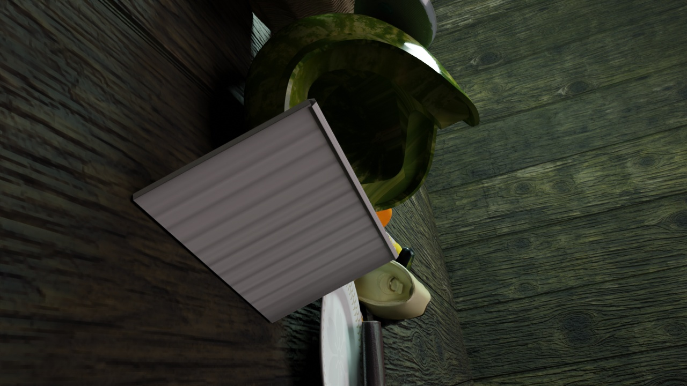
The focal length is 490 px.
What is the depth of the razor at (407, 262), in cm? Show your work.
Edge pixels: (411, 248), (386, 324)
Real size parallel to the image plane ~ 14.7 cm
Size in pixels = sqrt((411 - 386)**2 + (324 - 248)**2) = 80 px
Depth = focal length * real size / size in pixels = 490 * 14.7 / 80 = 90.0 cm
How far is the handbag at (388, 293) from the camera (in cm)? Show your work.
Edge pixels: (367, 308), (419, 281)
Real size parallel to the image plane ~ 9.5 cm
Size in pixels = sqrt((419 - 367)**2 + (308 - 281)**2) = 59 px
Depth = focal length * real size / size in pixels = 490 * 9.5 / 59 = 78.9 cm
